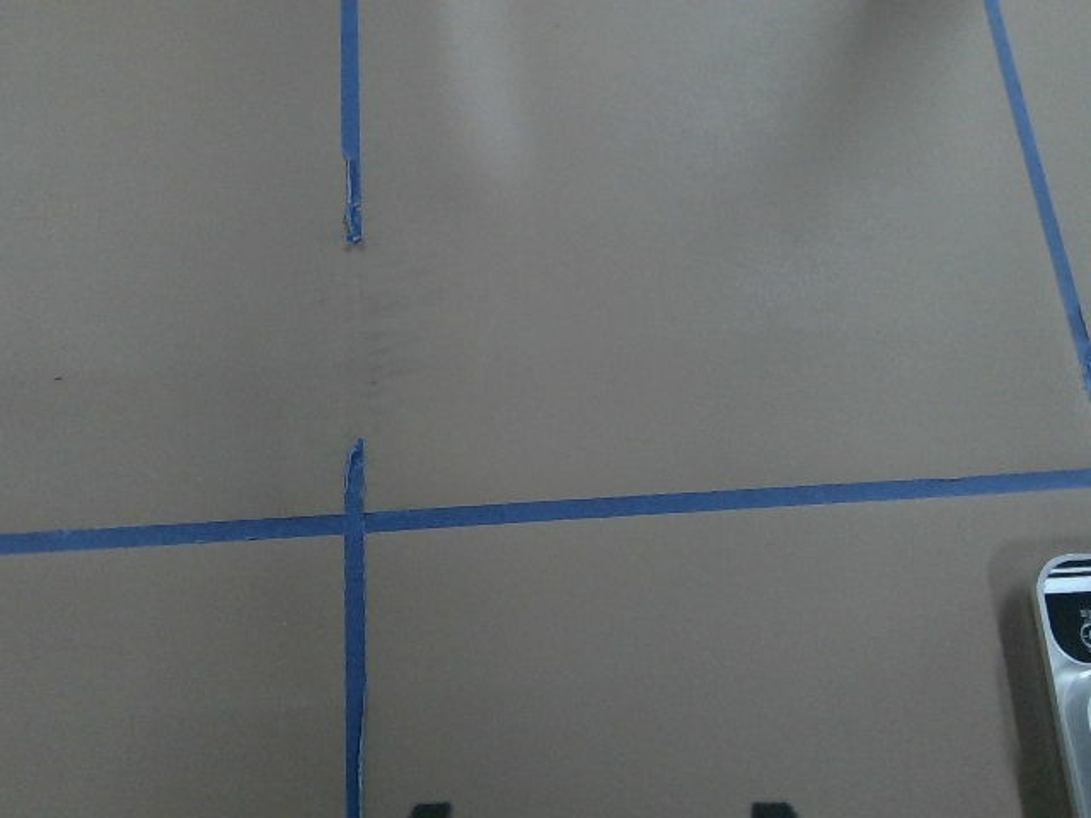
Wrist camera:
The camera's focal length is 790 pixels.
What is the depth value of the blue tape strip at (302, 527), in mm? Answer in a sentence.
From the lens, the blue tape strip at (302, 527) is about 385 mm away.

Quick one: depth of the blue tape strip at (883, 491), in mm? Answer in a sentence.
Seen from the camera, the blue tape strip at (883, 491) lies at a depth of 411 mm.

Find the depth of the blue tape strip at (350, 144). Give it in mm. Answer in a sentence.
In this image, the depth of the blue tape strip at (350, 144) is roughly 440 mm.

